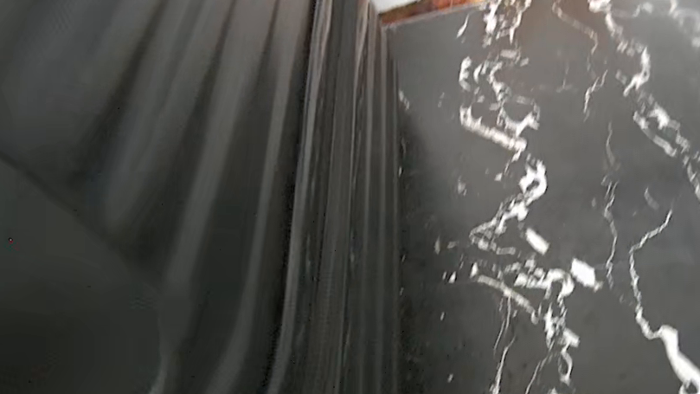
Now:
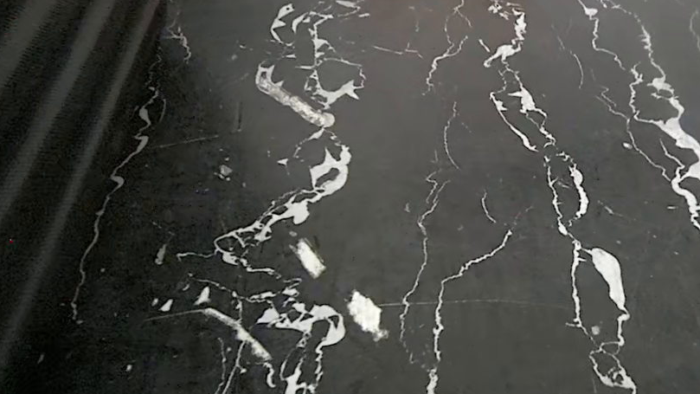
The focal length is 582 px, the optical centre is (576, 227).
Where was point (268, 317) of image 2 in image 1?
[520, 281]
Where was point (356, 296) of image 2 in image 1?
[575, 263]
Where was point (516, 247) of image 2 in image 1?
[676, 223]
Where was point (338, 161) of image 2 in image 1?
[537, 173]
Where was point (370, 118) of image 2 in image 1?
[551, 140]
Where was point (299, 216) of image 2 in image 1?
[521, 213]
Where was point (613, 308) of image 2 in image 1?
out of view
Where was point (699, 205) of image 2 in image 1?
out of view
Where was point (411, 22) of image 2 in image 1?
[562, 64]
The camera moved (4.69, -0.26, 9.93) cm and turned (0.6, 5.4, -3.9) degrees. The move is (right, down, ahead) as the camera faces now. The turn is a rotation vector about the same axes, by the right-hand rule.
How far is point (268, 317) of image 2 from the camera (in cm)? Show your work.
Match in image 1: (520, 281)
Lens distortion: small
Corrected for the turn = (520, 281) rotated by (-0.6, -5.4, 3.9) degrees = (460, 282)
Parallax in x = 460 - 268 = 192 px
Pixels from centre = 460 - 576 = -116 px
Depth = (focal length · move right - pixels from centre · move ahead) / parallax = (582 · 4.69 - (-116) · 9.93) / 192 = (2729.58 - (-1151.88)) / 192 = 3881.46 / 192 = 20.2 cm
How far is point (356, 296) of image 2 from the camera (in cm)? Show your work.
Match in image 1: (575, 263)
Lens distortion: small
Corrected for the turn = (575, 263) rotated by (-0.6, -5.4, 3.9) degrees = (517, 267)
Parallax in x = 517 - 356 = 161 px
Pixels from centre = 517 - 576 = -59 px
Depth = (focal length · move right - pixels from centre · move ahead) / parallax = (582 · 4.69 - (-59) · 9.93) / 161 = (2729.58 - (-585.87)) / 161 = 3315.45 / 161 = 20.6 cm
